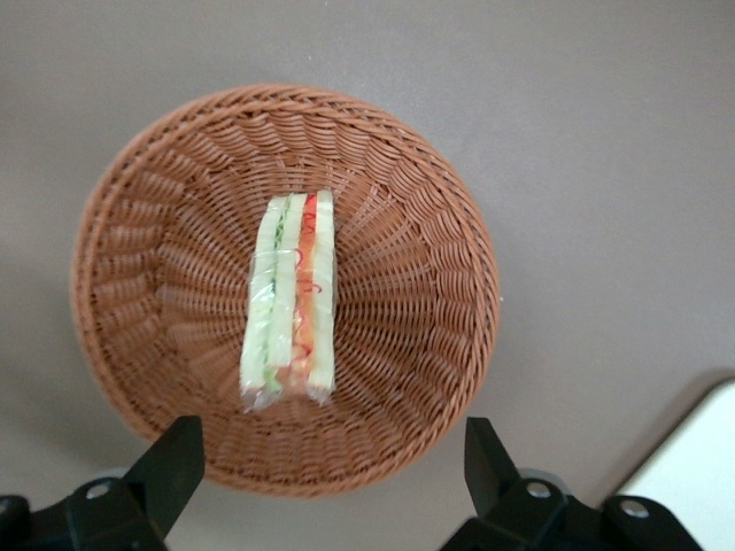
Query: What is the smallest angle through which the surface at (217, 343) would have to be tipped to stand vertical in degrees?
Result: 81°
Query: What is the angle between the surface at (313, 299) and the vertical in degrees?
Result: 36°
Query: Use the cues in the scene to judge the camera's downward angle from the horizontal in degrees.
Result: 78°
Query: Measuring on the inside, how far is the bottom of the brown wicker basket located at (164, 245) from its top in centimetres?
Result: 4cm
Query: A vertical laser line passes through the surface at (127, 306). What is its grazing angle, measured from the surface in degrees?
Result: 29°
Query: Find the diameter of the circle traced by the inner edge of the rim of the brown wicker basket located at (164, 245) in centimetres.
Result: 27cm
